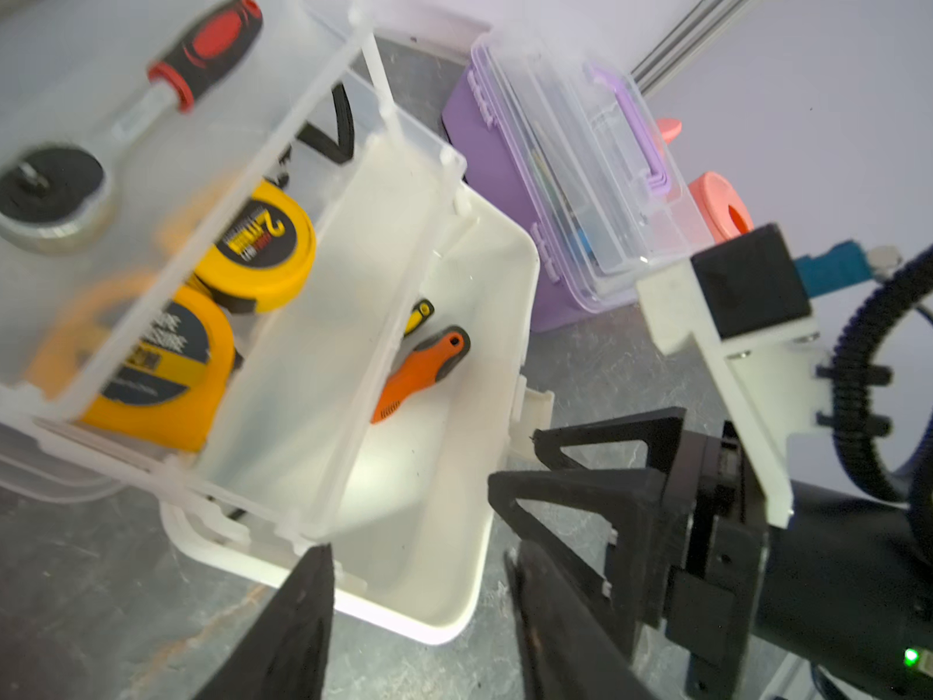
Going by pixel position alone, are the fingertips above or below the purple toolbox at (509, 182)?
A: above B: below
B
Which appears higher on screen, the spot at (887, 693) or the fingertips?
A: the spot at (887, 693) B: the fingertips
B
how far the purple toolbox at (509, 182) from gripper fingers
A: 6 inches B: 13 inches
B
